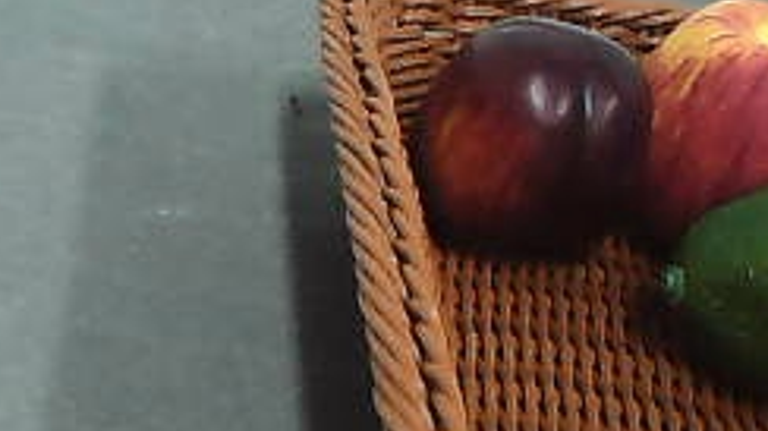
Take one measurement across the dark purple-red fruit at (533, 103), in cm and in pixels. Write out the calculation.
Real span ≈ 6.2 cm
Endpoints: (533, 20), (533, 250)
Span in pixels = 250 − 20 = 230 px
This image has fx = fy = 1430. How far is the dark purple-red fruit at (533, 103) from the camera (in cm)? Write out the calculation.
Depth = focal length × real span / span in pixels = 1430 × 6.2 / 230 = 38.5 cm
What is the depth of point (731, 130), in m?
0.375
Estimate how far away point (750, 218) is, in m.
0.348
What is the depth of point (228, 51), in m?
0.498
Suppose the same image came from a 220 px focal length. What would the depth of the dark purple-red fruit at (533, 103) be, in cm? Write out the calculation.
Depth = focal length × real span / span in pixels = 220 × 6.2 / 230 = 5.9 cm
